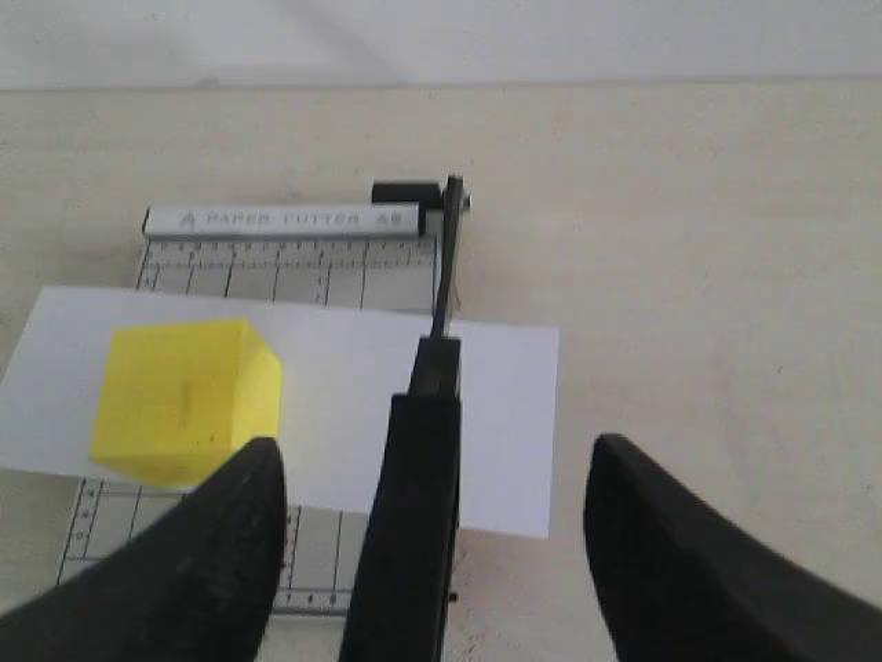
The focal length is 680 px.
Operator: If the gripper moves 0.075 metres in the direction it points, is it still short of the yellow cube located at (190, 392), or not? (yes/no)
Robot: Yes
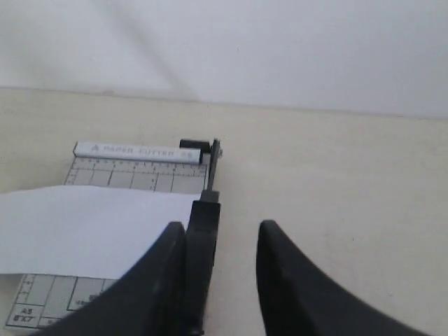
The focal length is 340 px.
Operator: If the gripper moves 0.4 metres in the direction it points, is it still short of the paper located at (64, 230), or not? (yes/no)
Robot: No
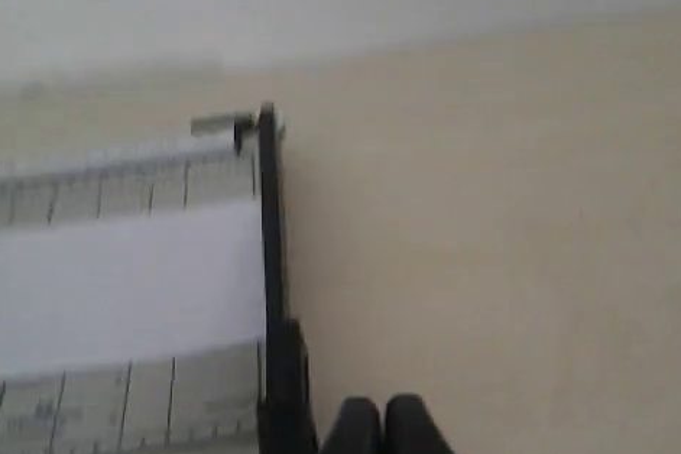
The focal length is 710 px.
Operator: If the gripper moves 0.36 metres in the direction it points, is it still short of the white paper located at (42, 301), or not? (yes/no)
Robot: No
